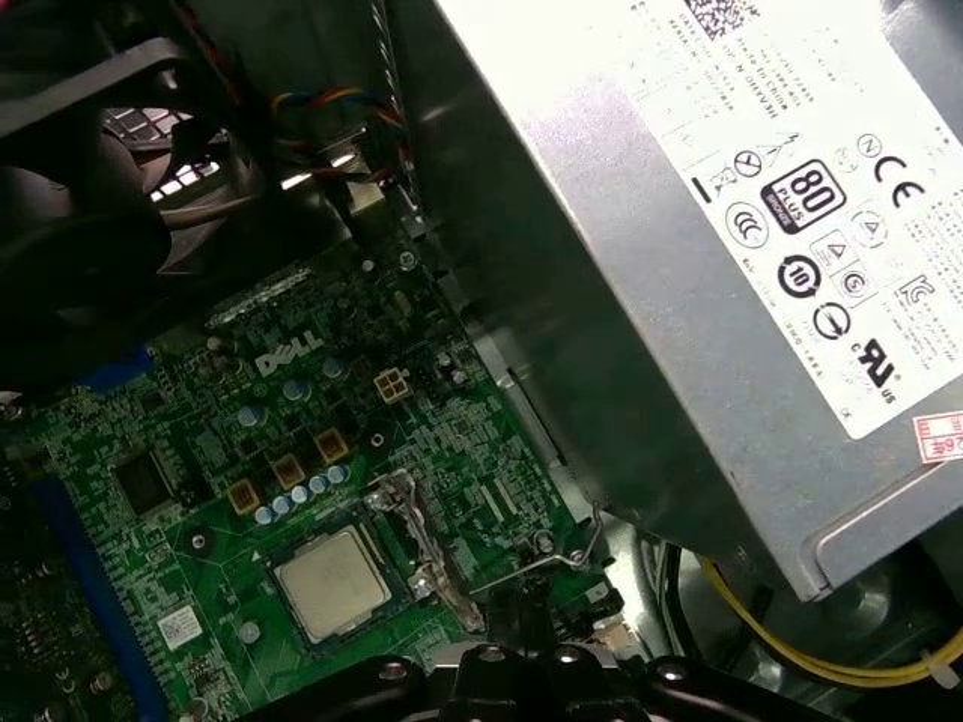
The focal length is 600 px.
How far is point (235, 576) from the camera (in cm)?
21.7
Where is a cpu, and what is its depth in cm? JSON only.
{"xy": [336, 579], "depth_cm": 21.3}
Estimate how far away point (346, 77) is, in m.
0.164
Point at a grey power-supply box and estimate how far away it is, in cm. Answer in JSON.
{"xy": [723, 271], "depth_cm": 9.1}
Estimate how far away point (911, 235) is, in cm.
9.2
